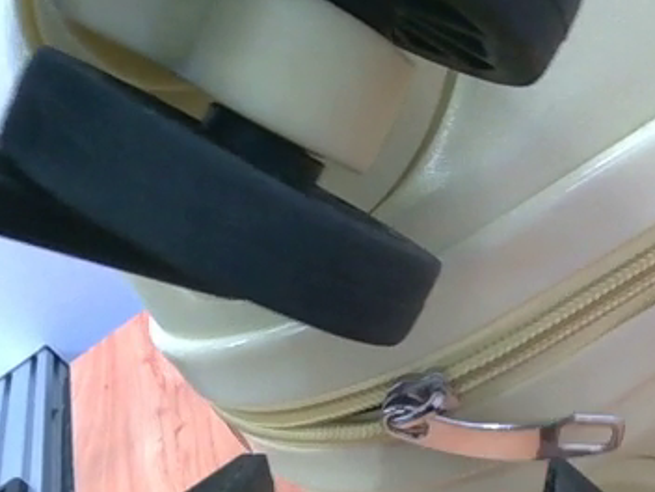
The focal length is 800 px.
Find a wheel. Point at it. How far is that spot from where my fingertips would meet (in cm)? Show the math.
Where the fingertips would meet: pixel (399, 473), depth ~ 14.9 cm
Wheel: pixel (194, 191), depth ~ 7.5 cm
Forward = object depth - fingertip depth = 7.5 - 14.9 = -7.4 cm
Right of the fingertips ~ -1.6 cm
Down from the fingertips ~ -3.6 cm
Total distance = sqrt(forward**2 + right**2 + down**2) = sqrt((-7.4)**2 + (-1.6)**2 + (-3.6)**2) = 8.4 cm
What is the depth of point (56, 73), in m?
0.078
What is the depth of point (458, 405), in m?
0.150
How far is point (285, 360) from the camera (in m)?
0.152
